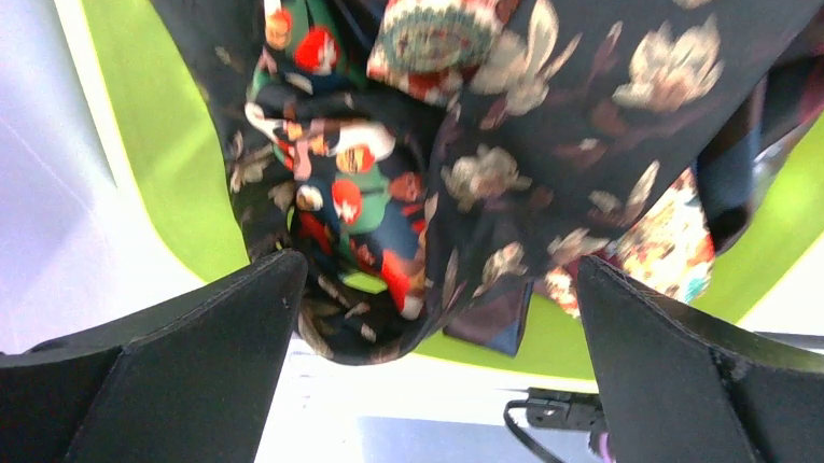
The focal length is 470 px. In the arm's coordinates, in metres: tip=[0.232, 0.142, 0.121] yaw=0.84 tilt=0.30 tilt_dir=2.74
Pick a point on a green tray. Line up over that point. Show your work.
Green tray: at (163, 156)
Where the gripper would land: (445, 230)
Error right in the picture ≈ -0.123 m
Error up in the picture ≈ 0.008 m
Picture right, in the arm's axes = (cos(yaw), sin(yaw)) = (cos(0.84), sin(0.84)) = (0.667, 0.745)
Picture up, in the arm's axes = (-sin(yaw), cos(yaw)) = (-0.745, 0.667)
Move = error right × picture right + error up × picture up = -0.123 × (0.667, 0.745) + 0.008 × (-0.745, 0.667) = (-0.088, -0.086) m
Goal = tip + move = (0.232, 0.142) + (-0.088, -0.086) = (0.144, 0.056) m
Length of the move = √((-0.088)² + (-0.086)²) = 0.123 m
Lined up before the move (within 0.02 m)? 0.123 ≥ 0.02, so no
